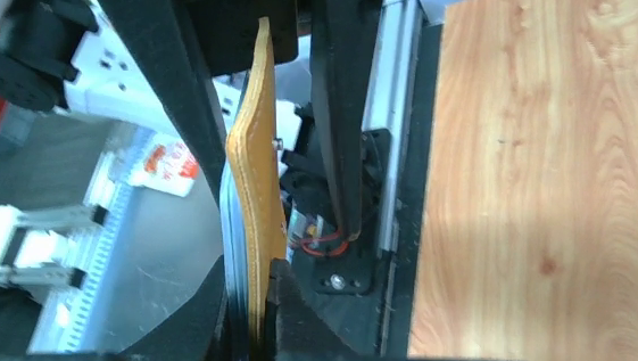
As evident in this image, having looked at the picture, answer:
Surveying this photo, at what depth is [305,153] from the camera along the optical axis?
43.6 centimetres

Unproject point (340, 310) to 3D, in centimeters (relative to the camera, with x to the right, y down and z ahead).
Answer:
(2.2, 13.6, 50.9)

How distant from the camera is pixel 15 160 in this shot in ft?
9.94

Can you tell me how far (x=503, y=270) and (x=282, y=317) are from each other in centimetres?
40.2

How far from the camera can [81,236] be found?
79.8 centimetres

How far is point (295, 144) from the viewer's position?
43.1cm

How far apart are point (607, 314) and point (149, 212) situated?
23.83 inches

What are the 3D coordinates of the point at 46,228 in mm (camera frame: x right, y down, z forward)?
(-505, 88, 859)

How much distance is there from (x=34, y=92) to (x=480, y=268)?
41.5 cm

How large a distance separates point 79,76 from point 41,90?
3.1cm

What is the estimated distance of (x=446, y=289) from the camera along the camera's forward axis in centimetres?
46.8

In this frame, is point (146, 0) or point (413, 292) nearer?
point (146, 0)

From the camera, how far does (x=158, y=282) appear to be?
2.176 feet

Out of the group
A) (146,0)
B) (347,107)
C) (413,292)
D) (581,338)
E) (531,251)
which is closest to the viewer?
(146,0)

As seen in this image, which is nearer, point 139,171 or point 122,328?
point 122,328

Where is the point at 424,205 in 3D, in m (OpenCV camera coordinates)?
(0.112, 0.028, 0.536)

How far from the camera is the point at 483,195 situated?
0.50 metres

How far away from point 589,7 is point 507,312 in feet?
1.10

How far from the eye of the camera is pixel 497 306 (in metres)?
0.44

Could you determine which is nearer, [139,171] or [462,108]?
[462,108]

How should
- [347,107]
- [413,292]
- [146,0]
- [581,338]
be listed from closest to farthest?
[146,0] → [347,107] → [581,338] → [413,292]

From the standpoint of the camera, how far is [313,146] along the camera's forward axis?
17.29 inches

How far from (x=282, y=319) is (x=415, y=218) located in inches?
17.91
